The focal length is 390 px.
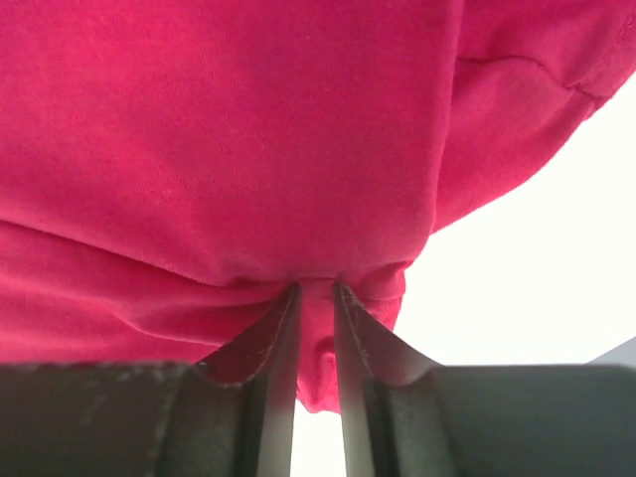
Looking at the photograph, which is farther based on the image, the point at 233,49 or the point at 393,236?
the point at 393,236

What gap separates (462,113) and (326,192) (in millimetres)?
49

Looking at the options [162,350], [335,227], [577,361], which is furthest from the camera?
[577,361]

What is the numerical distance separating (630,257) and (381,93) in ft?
0.600

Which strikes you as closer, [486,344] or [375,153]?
[375,153]

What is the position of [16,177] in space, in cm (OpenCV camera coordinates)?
(-9.3, -1.7, 11.6)

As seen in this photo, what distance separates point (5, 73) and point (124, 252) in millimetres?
60

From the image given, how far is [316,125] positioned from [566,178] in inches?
4.61

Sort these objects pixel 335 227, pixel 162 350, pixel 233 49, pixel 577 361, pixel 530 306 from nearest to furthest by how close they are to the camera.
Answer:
pixel 233 49, pixel 335 227, pixel 162 350, pixel 530 306, pixel 577 361

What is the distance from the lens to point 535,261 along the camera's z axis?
0.640ft

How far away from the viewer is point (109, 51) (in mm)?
104

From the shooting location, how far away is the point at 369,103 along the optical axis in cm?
11.6

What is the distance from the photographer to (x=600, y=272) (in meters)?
0.208

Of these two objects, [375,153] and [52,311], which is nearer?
[375,153]

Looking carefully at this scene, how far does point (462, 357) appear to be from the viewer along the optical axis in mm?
238

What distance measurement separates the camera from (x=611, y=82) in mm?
116

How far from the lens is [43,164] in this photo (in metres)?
0.117

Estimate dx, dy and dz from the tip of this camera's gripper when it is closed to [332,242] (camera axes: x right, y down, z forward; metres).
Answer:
(0.006, -0.015, -0.014)

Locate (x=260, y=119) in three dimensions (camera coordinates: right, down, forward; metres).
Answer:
(-0.017, -0.034, 0.115)

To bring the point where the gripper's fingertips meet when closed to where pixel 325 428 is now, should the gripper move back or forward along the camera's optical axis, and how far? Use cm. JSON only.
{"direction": "forward", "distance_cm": 12.1}

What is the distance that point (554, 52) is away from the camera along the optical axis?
0.369 feet

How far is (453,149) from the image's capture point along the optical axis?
0.127 metres

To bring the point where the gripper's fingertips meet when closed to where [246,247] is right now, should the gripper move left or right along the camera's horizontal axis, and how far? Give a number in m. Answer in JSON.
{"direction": "left", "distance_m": 0.024}

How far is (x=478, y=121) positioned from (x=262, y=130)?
0.223 feet

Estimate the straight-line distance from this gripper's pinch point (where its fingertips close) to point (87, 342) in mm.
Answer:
97

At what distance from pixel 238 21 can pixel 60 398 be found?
0.327 feet

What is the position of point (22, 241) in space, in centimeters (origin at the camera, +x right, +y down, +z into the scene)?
(-10.2, 0.3, 13.0)
